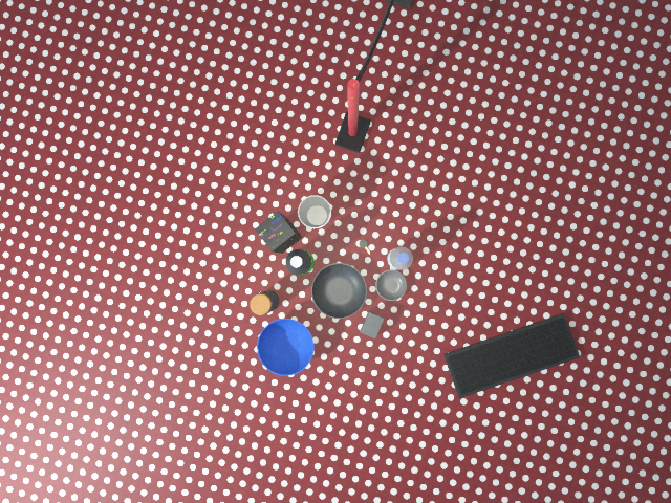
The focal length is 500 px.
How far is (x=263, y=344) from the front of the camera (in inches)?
55.39

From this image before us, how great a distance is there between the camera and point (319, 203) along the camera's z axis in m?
1.419

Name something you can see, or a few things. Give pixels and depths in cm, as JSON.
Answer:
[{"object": "bowl", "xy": [339, 290], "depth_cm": 143.4}, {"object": "bottle", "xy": [399, 258], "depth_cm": 129.5}]

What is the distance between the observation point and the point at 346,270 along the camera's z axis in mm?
1425

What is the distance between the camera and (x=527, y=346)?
139.9cm

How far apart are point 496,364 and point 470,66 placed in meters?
0.858

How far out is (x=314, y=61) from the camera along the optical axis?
4.788 feet

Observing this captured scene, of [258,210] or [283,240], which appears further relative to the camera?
[258,210]

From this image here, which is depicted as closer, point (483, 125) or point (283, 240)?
point (283, 240)

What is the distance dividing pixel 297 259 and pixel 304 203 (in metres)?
0.176

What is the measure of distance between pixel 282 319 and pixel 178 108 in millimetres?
693

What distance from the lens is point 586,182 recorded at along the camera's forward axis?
4.671 ft

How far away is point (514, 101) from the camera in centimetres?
143.7

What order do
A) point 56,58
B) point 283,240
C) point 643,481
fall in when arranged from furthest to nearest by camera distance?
1. point 56,58
2. point 643,481
3. point 283,240

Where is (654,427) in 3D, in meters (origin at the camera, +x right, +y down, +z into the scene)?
(0.897, 0.494, 1.398)

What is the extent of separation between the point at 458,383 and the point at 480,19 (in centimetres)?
105.0

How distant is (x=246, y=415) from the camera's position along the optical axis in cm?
143.6

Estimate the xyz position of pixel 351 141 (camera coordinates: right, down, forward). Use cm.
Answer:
(4.7, -31.6, 143.4)
